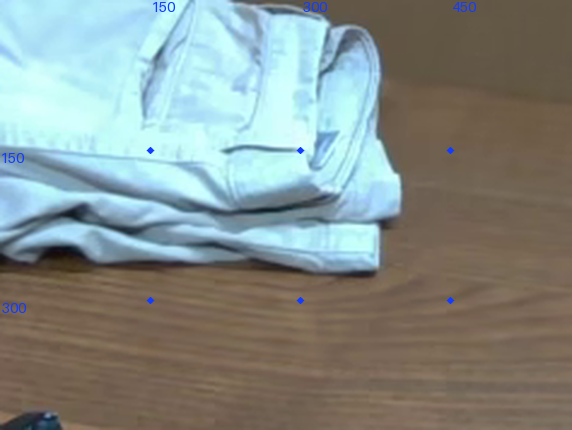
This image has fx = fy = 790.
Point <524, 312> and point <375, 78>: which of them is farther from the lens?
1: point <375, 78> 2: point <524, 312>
1: point <375, 78>

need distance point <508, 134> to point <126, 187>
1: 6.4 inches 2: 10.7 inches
2: 10.7 inches

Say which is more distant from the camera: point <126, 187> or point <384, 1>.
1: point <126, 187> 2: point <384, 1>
2: point <384, 1>

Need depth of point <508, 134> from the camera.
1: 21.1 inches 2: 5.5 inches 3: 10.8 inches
1: 21.1 inches

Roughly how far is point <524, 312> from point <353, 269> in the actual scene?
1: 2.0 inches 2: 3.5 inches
2: 3.5 inches

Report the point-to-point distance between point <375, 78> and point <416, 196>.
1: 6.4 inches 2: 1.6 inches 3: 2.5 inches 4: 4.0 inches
4: 4.0 inches

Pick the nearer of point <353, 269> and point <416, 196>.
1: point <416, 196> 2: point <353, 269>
2: point <353, 269>

